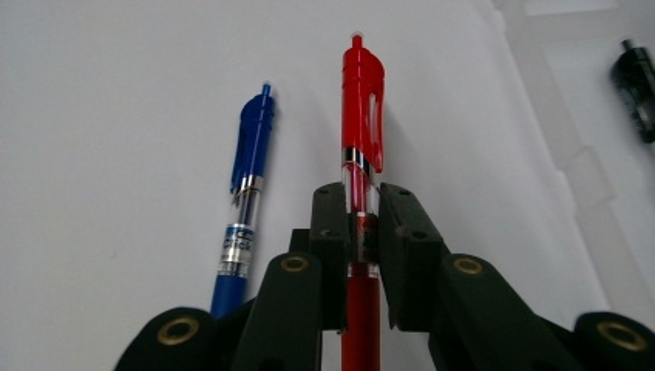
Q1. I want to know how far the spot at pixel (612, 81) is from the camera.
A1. Around 16.8 cm

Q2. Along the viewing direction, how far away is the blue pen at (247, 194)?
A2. Around 14.4 cm

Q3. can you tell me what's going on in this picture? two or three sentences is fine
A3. a black gripper has its jaws around a red pen on a plain white surface. a blue pen lies to the left of it. over on the right there's a clear container with something dark and pen-like in it.

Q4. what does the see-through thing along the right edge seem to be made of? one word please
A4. plastic

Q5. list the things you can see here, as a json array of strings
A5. ["blue pen", "red pen", "black pen-like object", "clear tray", "black gripper"]

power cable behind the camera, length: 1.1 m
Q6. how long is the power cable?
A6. it's 1.1 m long

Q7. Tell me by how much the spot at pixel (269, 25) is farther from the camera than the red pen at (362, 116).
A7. Around 9.0 cm

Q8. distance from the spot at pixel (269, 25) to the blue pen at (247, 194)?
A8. Around 11.0 cm

